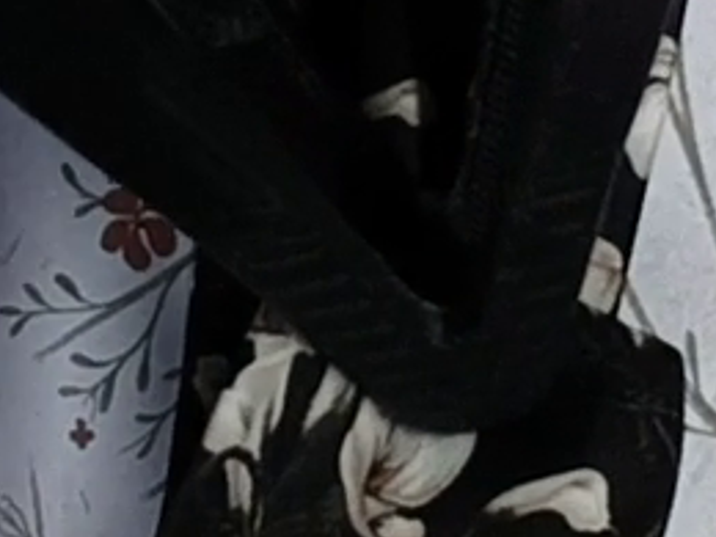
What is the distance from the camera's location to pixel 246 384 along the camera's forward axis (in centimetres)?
10.0

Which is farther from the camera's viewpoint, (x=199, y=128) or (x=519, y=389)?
(x=519, y=389)

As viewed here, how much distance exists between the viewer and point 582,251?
0.276 ft

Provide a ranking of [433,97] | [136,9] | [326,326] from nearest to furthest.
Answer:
[136,9]
[326,326]
[433,97]

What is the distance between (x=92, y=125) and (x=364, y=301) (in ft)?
0.102

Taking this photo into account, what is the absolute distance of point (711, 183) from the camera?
0.411 ft

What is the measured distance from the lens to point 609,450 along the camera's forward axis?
9.7 centimetres

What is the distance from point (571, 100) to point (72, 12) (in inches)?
1.50

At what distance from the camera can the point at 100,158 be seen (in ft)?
0.243

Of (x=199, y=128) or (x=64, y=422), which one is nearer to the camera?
(x=199, y=128)

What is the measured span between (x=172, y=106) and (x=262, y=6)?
0.037 m

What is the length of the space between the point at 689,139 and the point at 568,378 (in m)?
0.046

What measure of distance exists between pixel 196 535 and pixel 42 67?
56mm

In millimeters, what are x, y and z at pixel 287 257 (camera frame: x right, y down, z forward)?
(-6, -1, 85)

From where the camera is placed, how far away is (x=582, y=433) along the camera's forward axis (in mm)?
98

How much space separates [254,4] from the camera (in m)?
0.103

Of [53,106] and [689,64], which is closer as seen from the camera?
[53,106]

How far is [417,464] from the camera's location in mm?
98

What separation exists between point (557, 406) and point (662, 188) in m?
0.043

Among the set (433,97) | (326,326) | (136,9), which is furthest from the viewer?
(433,97)

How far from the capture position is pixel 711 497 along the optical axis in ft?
0.404

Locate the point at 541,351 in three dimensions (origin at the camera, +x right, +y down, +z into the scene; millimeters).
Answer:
(18, 8, 93)

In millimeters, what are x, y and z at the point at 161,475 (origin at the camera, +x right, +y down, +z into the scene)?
(-29, 30, 133)
